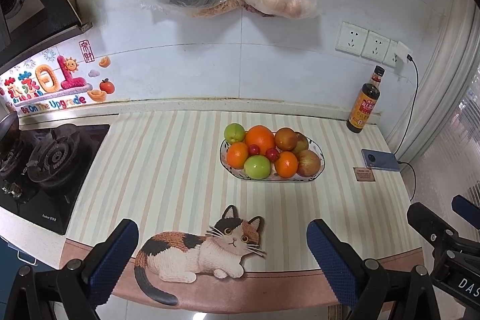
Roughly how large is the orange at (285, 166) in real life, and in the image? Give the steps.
Actual size ≈ 5.9 cm
Edge pixels: (280, 176), (293, 154)
Size in the image = √((293 - 280)² + (176 - 154)²) = 26 px
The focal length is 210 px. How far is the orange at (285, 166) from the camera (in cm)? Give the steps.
Depth = focal length × actual size / size in the image = 210 × 5.9 / 26 = 47.7 cm
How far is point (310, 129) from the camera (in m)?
0.595
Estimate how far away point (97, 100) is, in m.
0.630
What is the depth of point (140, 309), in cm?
87.0
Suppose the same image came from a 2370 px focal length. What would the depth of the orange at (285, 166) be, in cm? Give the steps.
Depth = focal length × actual size / size in the image = 2370 × 5.9 / 26 = 537.8 cm
